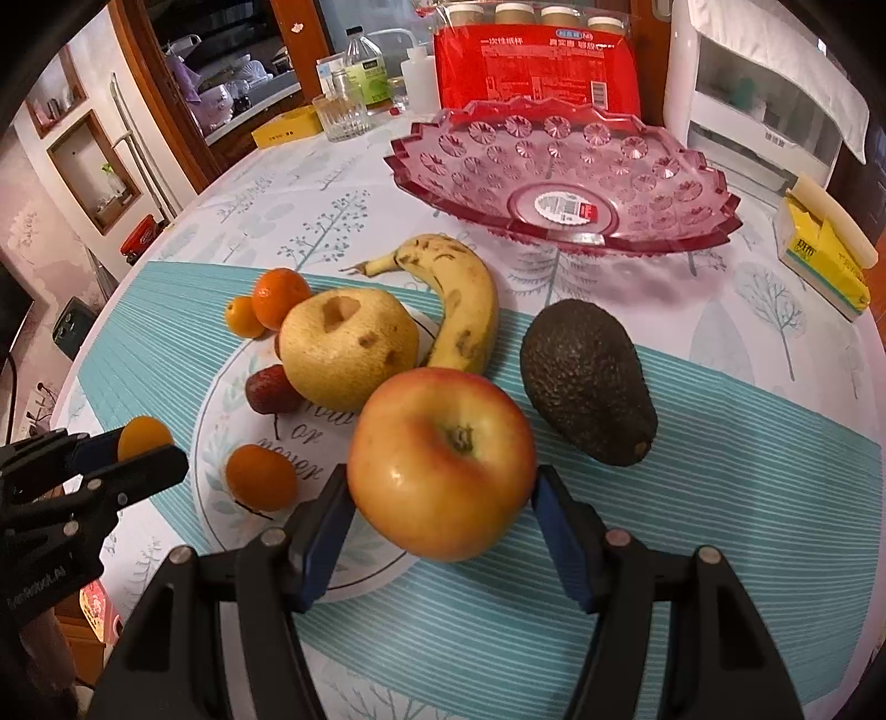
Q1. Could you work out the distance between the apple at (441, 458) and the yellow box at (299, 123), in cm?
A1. 68.4

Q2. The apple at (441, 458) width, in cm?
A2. 5.7

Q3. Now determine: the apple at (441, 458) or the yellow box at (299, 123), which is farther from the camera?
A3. yellow box

